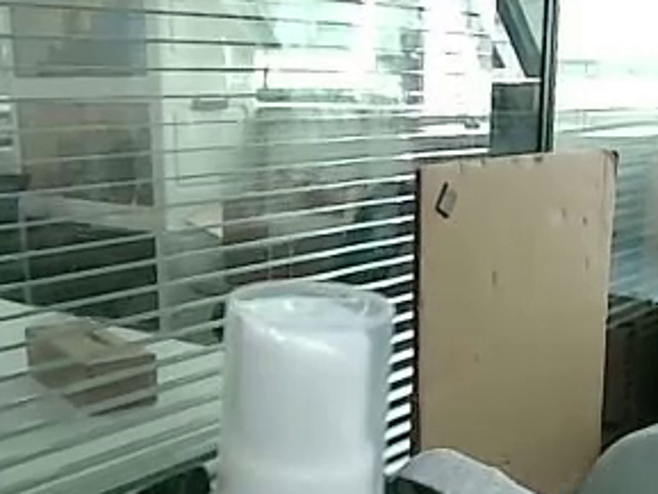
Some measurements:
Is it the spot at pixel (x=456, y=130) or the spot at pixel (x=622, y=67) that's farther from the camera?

the spot at pixel (x=622, y=67)

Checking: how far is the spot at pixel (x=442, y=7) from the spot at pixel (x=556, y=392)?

about 48.6 cm

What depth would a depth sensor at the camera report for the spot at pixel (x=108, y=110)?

about 78.2 cm

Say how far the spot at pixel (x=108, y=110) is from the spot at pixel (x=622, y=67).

about 81.6 cm

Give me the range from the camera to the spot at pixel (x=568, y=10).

about 124.9 cm

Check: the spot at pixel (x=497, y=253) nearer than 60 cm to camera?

no

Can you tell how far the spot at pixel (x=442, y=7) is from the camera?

about 106.9 cm

